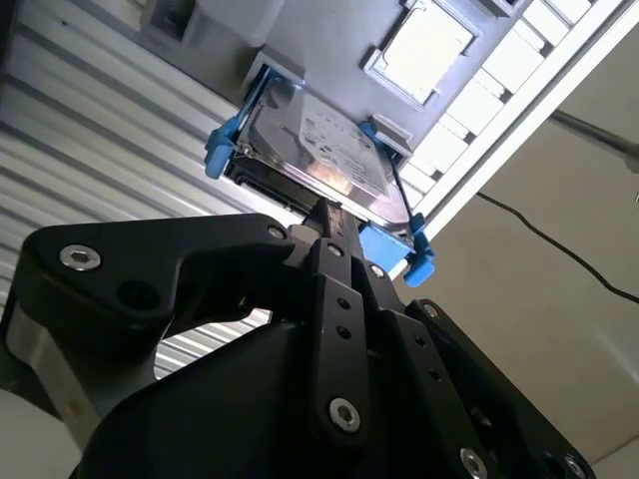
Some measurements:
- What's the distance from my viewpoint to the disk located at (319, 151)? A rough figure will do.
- 20 cm
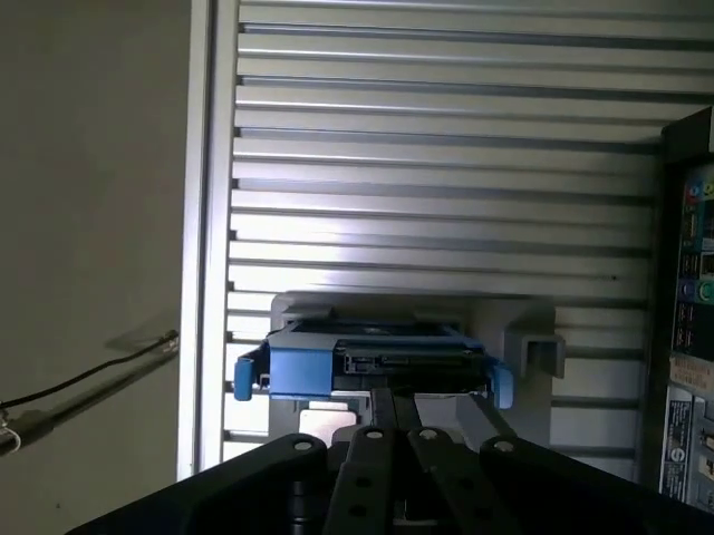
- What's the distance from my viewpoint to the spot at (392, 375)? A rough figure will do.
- 19 cm
